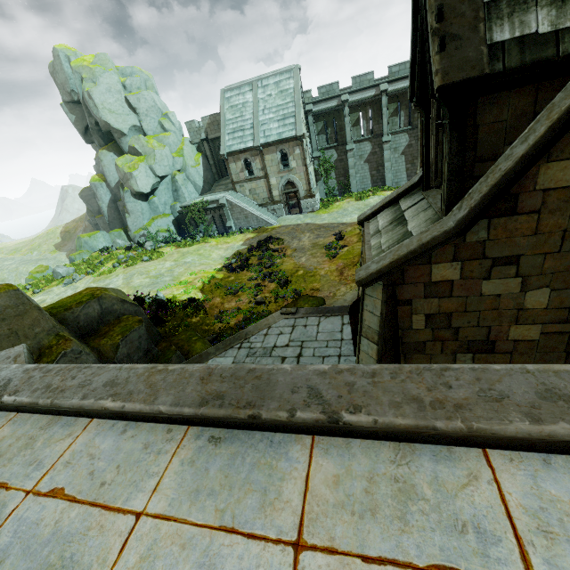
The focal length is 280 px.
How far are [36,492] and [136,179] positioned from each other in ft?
106

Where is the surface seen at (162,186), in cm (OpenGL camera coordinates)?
(-1379, 1108, -3209)

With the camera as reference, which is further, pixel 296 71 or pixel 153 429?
pixel 296 71

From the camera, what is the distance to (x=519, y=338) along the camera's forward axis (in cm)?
643

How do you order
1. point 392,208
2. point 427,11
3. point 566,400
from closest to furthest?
point 566,400
point 427,11
point 392,208

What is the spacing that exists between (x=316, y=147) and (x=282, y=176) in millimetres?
5711

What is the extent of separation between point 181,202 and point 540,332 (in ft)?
110

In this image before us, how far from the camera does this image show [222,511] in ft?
7.07

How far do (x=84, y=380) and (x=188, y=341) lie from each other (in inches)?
387

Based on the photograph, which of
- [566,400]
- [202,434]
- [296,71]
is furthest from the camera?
[296,71]

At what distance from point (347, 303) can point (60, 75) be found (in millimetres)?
43445

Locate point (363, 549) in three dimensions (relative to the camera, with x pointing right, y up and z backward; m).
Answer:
(0.50, -1.66, -1.79)

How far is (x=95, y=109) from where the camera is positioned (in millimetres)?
30078

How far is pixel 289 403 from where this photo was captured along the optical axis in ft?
8.49

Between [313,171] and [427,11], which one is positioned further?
[313,171]

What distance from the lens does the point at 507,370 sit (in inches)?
94.3

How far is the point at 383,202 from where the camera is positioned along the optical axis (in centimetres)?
937

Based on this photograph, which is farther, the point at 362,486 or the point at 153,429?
the point at 153,429

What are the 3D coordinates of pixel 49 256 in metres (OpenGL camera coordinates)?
(-45.62, 5.60, -55.19)

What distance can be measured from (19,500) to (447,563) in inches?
139

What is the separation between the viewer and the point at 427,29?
4957 mm

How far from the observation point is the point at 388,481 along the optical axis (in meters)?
2.09

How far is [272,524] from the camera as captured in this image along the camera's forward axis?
2018 millimetres
